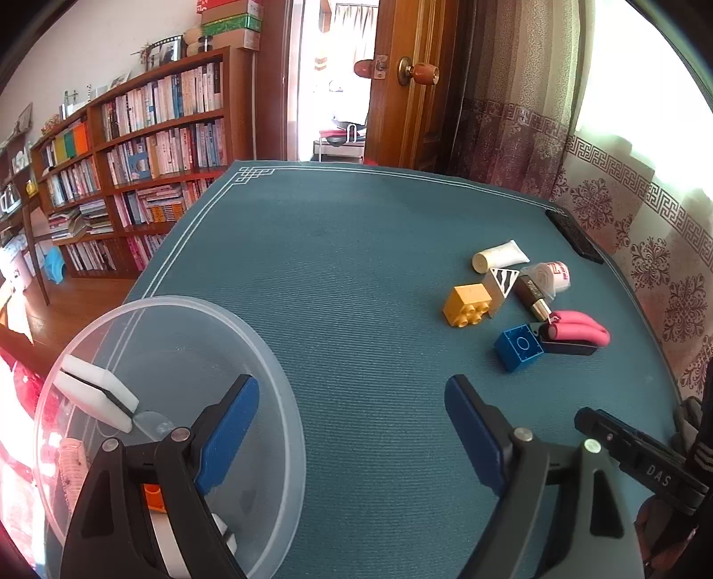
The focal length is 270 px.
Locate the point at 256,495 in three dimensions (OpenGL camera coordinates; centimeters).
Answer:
(-5.5, -11.1, -12.4)

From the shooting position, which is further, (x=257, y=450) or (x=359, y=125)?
(x=359, y=125)

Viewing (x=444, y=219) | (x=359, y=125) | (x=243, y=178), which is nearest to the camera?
(x=444, y=219)

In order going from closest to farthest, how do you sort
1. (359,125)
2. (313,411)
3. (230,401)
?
(230,401) → (313,411) → (359,125)

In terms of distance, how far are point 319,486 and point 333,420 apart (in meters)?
0.04

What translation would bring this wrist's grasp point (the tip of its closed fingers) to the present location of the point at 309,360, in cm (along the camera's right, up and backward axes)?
(-3.0, -0.6, -6.6)

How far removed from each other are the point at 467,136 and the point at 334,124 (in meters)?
2.17

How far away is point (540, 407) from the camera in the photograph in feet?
0.57

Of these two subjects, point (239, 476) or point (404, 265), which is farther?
point (404, 265)

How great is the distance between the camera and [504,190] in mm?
504

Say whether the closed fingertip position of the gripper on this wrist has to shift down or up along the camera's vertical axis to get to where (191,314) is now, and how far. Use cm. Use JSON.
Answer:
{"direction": "up", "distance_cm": 2.7}

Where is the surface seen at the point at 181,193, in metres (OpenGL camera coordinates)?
(-0.781, 0.511, -1.003)

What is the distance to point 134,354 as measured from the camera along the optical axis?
0.572 feet

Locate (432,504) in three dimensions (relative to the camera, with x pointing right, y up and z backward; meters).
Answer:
(0.050, -0.122, -0.129)

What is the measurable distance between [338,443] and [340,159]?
2.98 meters

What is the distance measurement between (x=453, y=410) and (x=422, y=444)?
7.4cm

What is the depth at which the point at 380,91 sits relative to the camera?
41.3cm

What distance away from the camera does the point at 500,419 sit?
7.7cm

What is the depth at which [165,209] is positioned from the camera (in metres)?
1.05

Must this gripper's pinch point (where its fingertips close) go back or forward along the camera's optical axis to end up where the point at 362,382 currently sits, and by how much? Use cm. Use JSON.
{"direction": "forward", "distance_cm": 5.7}

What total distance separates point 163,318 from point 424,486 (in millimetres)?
220

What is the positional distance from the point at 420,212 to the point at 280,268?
0.725 ft

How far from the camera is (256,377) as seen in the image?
0.507 ft

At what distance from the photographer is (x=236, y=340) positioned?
16.6 cm

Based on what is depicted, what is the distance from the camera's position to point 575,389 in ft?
0.60

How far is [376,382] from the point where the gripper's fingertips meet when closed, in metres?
0.06
